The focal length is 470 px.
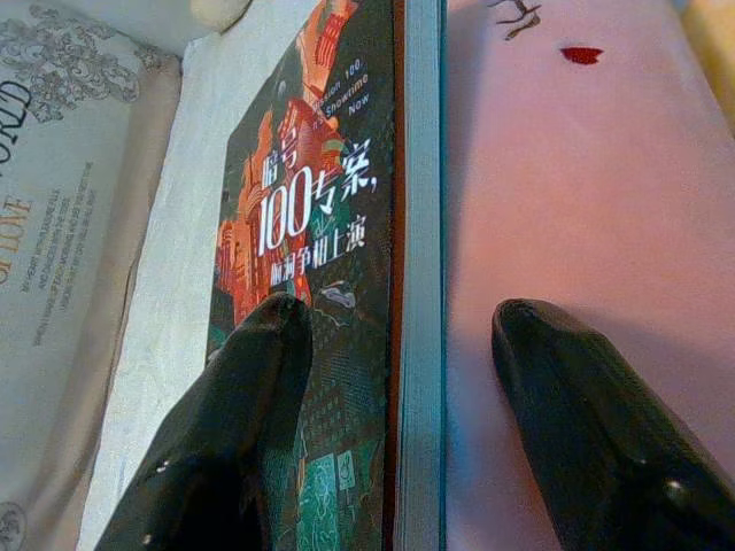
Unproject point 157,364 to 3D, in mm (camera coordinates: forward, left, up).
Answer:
(503, 223, -99)

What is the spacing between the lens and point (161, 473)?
0.059 m

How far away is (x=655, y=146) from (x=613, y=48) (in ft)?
0.113

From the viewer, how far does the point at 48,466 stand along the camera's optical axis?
22.71 inches

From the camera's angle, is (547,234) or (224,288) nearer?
(547,234)

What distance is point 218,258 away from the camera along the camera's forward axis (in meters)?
0.246

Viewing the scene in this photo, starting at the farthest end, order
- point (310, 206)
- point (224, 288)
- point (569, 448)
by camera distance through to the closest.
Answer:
point (224, 288) → point (310, 206) → point (569, 448)

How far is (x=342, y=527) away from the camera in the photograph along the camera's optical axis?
4.24 inches

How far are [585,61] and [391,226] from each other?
0.074 m

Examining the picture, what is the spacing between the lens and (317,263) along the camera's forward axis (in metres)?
0.144

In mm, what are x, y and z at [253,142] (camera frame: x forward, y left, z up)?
(215, 51, 60)

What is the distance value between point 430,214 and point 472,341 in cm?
3.3

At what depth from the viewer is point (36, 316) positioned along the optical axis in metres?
0.603

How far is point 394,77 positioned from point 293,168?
0.196 ft

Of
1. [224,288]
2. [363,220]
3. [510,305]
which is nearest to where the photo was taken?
[510,305]

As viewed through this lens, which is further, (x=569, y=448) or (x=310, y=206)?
(x=310, y=206)

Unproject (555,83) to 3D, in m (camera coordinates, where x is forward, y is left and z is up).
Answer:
(0.127, -0.053, 0.052)

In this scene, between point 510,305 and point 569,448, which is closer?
point 569,448

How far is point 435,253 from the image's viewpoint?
11.3 centimetres

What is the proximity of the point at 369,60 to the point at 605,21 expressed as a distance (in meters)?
0.071

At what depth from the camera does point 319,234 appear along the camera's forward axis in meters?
0.146

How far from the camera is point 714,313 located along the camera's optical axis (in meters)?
0.098

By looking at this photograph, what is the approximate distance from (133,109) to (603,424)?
0.887 meters
